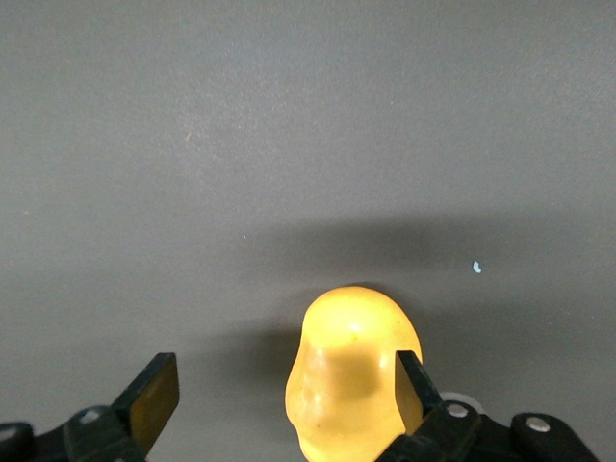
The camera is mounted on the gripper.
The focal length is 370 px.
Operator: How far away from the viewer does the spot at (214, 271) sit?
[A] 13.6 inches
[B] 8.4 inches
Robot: [B] 8.4 inches
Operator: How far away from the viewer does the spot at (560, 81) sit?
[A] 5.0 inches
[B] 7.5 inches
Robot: [B] 7.5 inches
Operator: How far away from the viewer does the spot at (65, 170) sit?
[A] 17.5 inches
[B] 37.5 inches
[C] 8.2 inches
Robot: [C] 8.2 inches
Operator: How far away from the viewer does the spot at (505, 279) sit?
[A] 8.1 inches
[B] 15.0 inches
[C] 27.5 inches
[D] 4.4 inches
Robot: [A] 8.1 inches
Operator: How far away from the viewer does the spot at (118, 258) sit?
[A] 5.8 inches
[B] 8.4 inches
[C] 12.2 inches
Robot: [B] 8.4 inches
